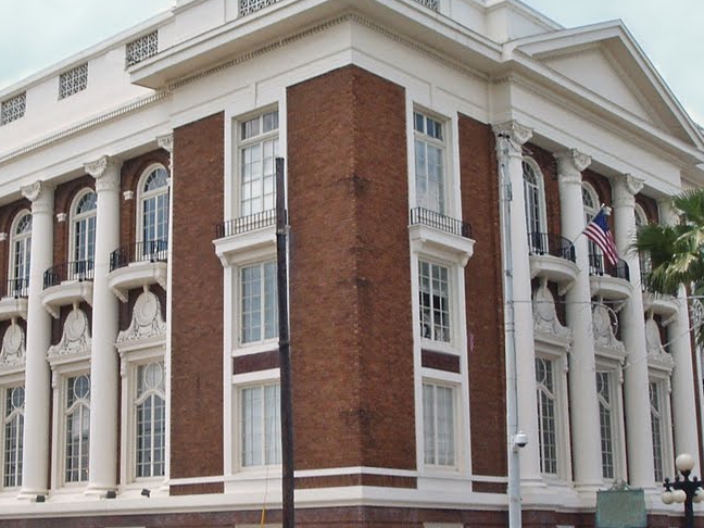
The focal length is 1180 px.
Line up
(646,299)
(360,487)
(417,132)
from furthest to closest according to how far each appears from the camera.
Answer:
(646,299)
(417,132)
(360,487)

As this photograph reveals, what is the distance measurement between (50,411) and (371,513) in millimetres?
14211

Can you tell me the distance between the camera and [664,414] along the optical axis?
128 ft

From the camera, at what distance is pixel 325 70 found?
97.5 feet

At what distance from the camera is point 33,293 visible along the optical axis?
37097 mm

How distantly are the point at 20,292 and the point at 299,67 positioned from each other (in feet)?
45.8

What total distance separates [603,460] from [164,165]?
624 inches

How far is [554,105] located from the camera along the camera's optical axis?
35447 millimetres

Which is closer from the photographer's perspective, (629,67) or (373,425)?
(373,425)

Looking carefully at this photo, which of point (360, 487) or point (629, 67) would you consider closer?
point (360, 487)

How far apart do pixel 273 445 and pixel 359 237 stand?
18.5 feet

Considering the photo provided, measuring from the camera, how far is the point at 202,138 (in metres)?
32.5

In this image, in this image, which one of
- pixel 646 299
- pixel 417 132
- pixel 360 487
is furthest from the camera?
pixel 646 299

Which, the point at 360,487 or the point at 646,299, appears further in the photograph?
the point at 646,299

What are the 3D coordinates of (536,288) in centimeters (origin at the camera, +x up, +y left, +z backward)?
(-71, -527, -3435)

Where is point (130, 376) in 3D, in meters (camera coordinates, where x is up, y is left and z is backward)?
(-3.29, 6.46, -34.17)

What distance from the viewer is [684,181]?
143 ft

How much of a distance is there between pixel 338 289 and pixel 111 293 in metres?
9.52

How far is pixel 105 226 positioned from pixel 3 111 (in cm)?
821

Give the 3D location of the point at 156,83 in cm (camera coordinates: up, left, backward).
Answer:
(518, 558, -3370)

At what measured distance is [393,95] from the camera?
30381 millimetres

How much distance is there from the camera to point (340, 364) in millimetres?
27469

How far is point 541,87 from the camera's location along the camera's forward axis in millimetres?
34865
